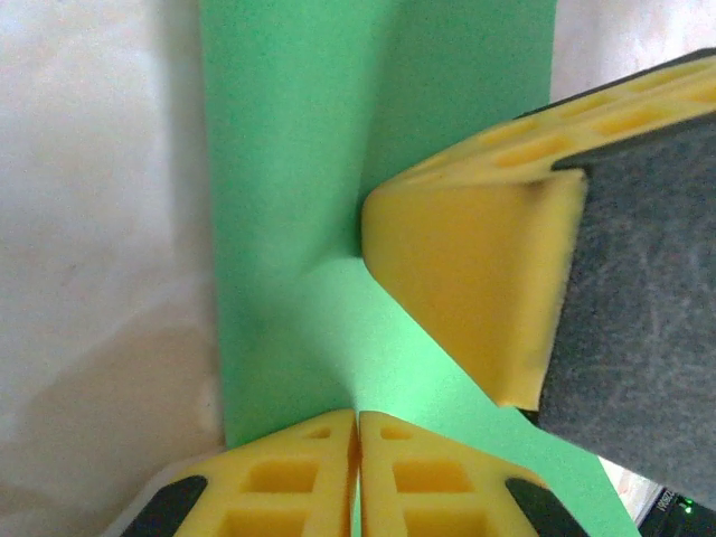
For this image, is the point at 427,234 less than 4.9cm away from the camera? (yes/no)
No.

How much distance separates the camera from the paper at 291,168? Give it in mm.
Roughly 68mm from the viewpoint.

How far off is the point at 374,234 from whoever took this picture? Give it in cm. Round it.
I'd estimate 8cm.

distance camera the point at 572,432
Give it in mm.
Around 57mm.

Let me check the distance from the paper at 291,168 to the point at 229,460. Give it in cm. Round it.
The distance is about 5cm.

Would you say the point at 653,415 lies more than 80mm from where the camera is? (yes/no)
No.

